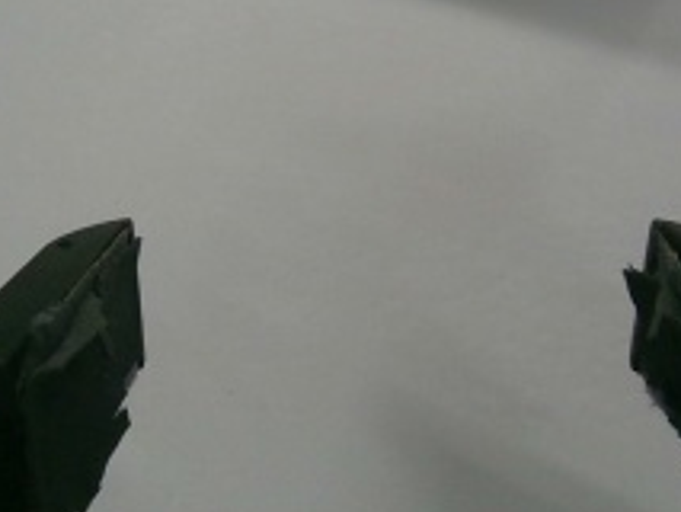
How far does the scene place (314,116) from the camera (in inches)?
7.93

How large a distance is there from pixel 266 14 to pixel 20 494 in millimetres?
190

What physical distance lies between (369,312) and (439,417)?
1.18 inches

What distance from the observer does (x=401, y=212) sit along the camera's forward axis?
0.182m

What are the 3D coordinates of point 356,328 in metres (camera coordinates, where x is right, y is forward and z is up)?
(0.004, 0.165, -0.017)

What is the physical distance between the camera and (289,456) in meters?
0.151

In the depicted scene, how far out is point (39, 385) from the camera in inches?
2.72

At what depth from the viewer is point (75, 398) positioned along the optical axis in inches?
3.01

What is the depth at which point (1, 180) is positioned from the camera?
199 mm

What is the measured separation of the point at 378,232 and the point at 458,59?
0.067m

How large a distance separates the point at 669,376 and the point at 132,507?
0.110 metres

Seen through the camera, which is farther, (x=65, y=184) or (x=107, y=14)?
(x=107, y=14)

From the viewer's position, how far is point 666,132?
18.8 centimetres

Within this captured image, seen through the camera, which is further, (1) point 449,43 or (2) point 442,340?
(1) point 449,43

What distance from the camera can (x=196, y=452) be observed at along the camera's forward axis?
0.153 metres

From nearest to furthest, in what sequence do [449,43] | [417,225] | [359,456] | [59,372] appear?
[59,372] < [359,456] < [417,225] < [449,43]

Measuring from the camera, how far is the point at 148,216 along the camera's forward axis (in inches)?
7.39

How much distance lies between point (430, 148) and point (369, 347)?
0.061 m

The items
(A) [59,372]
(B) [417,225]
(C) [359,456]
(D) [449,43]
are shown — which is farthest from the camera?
(D) [449,43]

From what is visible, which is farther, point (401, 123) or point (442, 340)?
point (401, 123)

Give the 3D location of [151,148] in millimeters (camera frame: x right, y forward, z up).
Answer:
(-55, 200, 31)

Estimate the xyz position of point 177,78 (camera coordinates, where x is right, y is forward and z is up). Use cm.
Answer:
(-5.1, 21.5, 5.6)

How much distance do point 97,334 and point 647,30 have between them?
0.191 m
